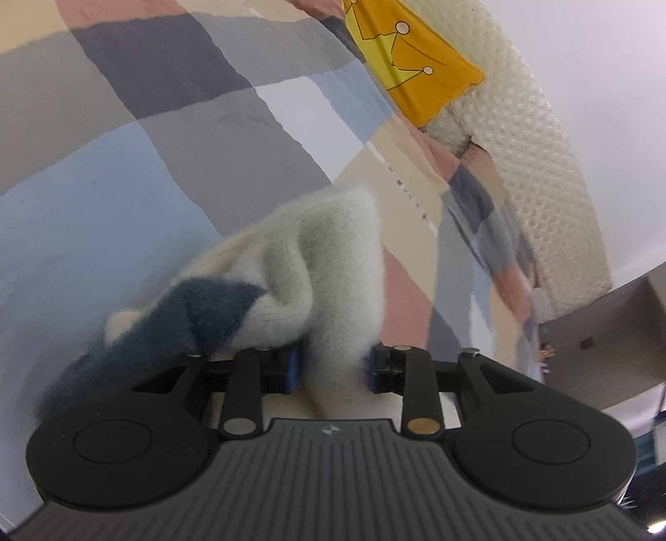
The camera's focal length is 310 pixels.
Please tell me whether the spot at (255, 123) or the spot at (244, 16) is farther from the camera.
The spot at (244, 16).
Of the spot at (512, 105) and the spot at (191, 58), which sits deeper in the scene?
The spot at (512, 105).
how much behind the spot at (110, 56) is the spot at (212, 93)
3.7 inches.
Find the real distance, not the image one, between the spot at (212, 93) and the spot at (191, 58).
2.5 inches.
